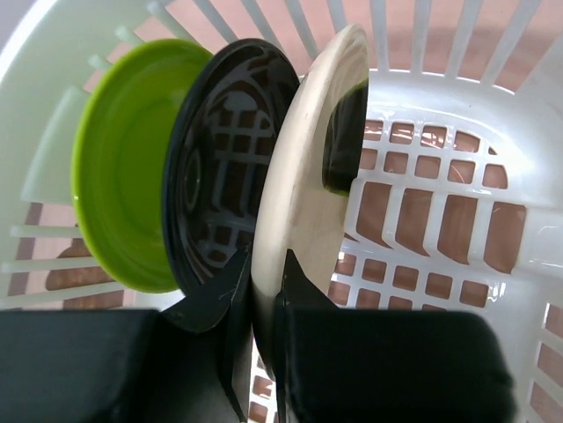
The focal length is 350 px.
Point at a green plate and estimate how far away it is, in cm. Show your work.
Pixel: (126, 125)
Opposite edges: (116, 280), (151, 43)
Size in the image = √((151 - 116)² + (280 - 43)²) = 240 px
Real size ≈ 12.1 cm
Distance = focal length × real size / size in the image = 350 × 12.1 / 240 = 17.6 cm
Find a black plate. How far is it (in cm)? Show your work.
Pixel: (235, 106)
Opposite edges: (181, 288), (256, 40)
Size in the image = √((256 - 181)² + (288 - 40)²) = 259 px
Real size ≈ 12.1 cm
Distance = focal length × real size / size in the image = 350 × 12.1 / 259 = 16.4 cm
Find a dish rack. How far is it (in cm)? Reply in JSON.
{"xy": [454, 225], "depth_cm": 19.6}
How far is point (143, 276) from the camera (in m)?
0.191
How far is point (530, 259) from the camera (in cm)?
18.1
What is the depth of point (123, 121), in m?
0.173
